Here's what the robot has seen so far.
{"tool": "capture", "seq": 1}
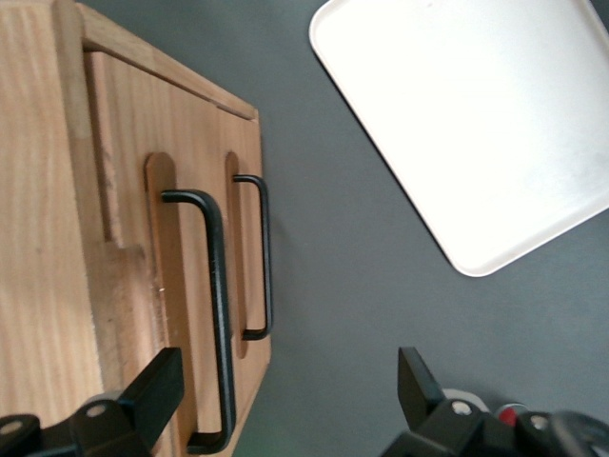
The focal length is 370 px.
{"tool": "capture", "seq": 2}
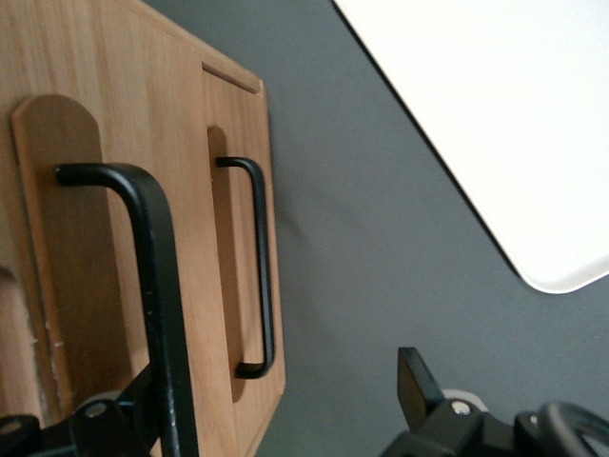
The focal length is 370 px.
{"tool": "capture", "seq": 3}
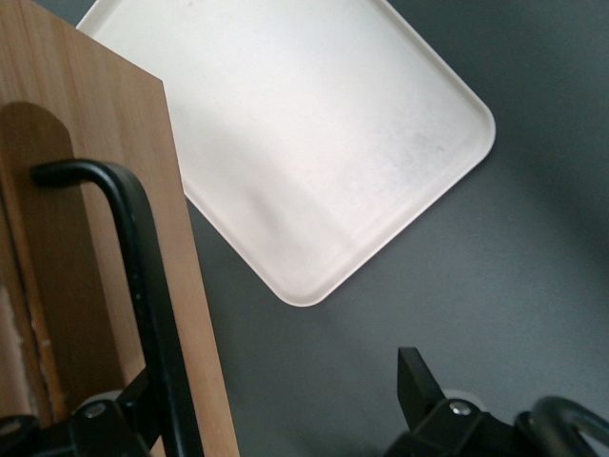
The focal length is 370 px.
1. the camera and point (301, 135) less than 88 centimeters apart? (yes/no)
Yes.
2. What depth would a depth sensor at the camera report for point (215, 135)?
Maybe 38.3 centimeters.
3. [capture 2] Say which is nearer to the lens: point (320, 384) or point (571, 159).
Point (571, 159), by the look of it.
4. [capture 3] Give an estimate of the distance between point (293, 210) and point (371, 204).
It comes to 8.0 centimeters.
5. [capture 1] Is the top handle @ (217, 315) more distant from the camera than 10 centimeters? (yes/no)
Yes.
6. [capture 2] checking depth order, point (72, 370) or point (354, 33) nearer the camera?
It looks like point (72, 370) is nearer.
